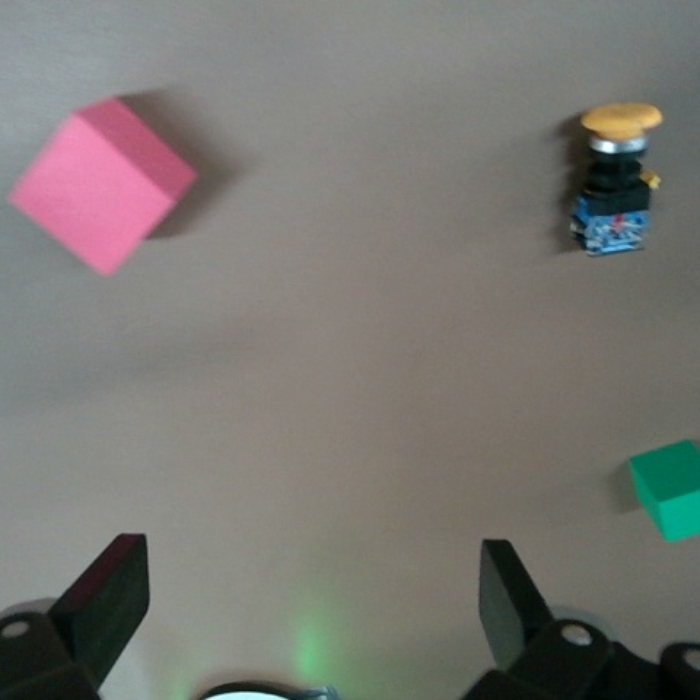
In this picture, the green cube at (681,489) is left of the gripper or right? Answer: Right
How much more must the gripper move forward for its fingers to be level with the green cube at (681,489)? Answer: 24.8 cm
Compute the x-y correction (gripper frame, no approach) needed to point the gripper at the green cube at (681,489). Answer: Right: 25.6 cm, down: 5.8 cm
